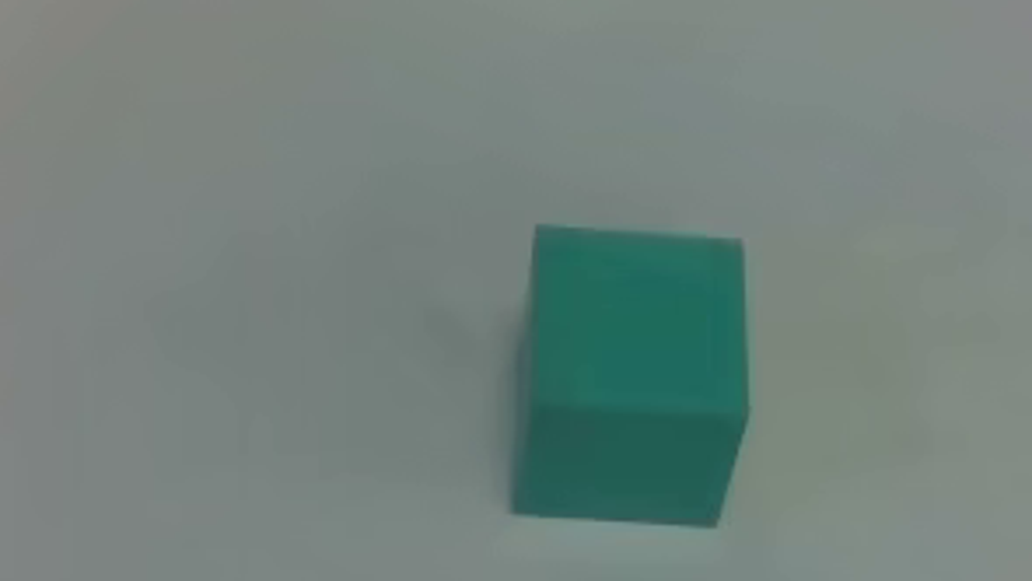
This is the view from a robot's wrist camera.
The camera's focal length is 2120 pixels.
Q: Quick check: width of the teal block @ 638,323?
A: 3.9 centimetres
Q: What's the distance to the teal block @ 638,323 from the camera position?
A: 37.8 centimetres
